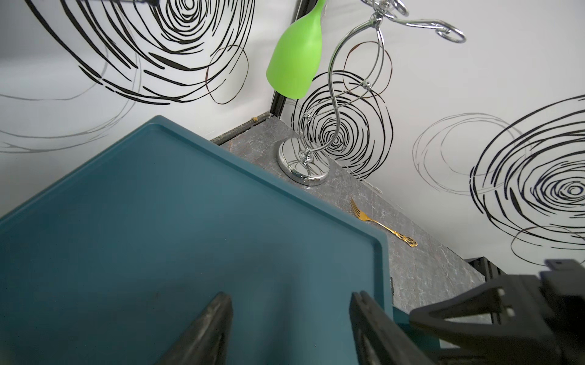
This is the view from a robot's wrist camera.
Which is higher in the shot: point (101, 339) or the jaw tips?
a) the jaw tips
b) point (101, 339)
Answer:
a
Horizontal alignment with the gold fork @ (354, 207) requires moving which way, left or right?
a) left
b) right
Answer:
b
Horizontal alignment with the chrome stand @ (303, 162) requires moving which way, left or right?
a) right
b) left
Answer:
a
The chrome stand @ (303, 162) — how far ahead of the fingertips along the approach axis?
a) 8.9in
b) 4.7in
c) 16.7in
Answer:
c
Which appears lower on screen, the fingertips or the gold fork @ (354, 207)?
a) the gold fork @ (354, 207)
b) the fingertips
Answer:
b
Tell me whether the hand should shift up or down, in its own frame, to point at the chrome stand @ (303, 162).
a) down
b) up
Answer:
a
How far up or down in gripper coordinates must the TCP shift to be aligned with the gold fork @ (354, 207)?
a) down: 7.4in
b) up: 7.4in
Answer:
a
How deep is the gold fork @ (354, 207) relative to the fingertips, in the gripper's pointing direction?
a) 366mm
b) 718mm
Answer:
a
